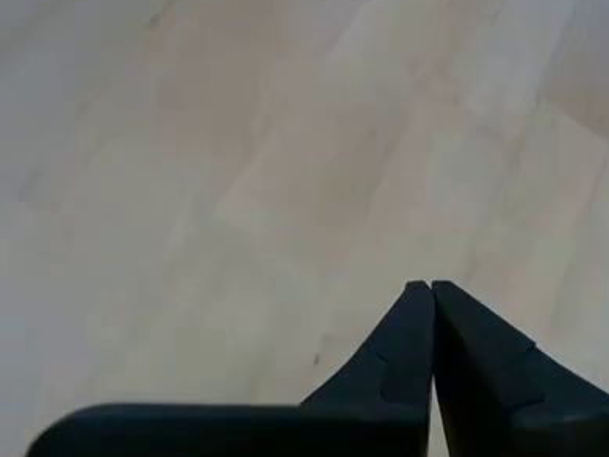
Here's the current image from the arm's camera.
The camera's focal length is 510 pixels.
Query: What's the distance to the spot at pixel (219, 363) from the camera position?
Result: 18.0 centimeters
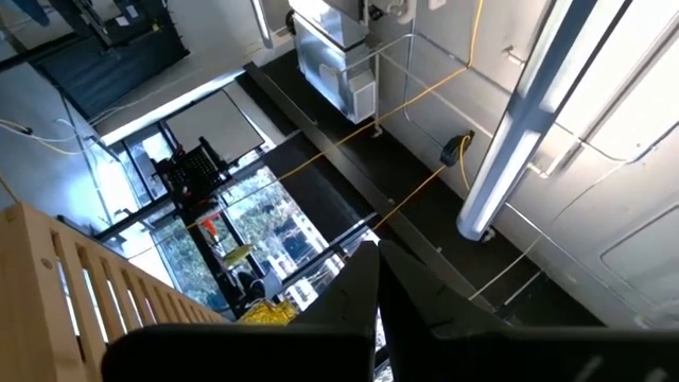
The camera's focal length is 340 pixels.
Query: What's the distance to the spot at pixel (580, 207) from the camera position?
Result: 259.2 centimeters
